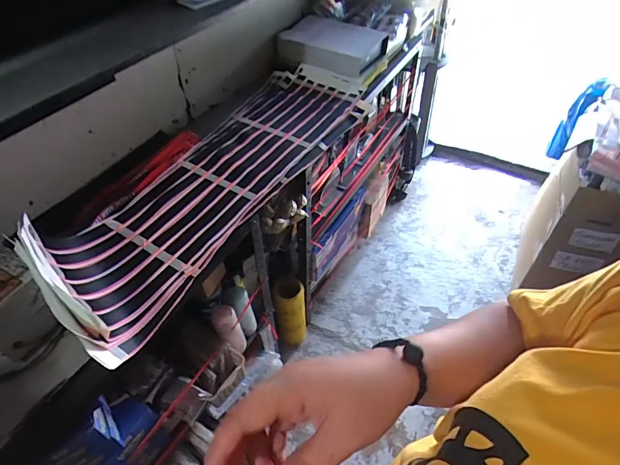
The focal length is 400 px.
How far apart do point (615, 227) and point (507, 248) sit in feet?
1.933

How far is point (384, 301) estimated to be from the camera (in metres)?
1.609

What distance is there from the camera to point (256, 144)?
100.8 centimetres

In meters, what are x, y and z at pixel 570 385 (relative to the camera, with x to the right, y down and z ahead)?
(0.148, 0.087, 0.228)

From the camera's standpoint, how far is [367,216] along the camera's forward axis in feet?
5.247

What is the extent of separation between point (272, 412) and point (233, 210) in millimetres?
655

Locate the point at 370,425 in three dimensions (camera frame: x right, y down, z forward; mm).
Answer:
(38, 122, 251)

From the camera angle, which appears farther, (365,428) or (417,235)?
(417,235)

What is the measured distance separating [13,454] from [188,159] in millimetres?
641

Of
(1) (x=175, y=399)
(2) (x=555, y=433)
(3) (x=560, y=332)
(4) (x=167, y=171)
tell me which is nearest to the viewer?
(2) (x=555, y=433)

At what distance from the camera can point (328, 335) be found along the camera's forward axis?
59.78 inches

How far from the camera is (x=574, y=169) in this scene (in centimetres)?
133.6

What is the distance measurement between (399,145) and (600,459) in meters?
1.711

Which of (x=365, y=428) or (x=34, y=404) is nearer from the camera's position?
(x=365, y=428)

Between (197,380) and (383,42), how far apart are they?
1291 millimetres

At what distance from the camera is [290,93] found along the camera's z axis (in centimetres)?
126.6

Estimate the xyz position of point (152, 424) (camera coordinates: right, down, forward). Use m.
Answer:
(-0.310, 0.379, 0.785)

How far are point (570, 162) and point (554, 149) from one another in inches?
49.05

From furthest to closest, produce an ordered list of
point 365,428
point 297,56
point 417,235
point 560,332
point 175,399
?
point 417,235
point 297,56
point 175,399
point 560,332
point 365,428

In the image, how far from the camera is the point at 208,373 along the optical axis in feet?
2.995

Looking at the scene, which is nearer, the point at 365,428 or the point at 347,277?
the point at 365,428

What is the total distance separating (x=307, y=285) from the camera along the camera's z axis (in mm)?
1400

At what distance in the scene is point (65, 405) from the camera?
615 millimetres
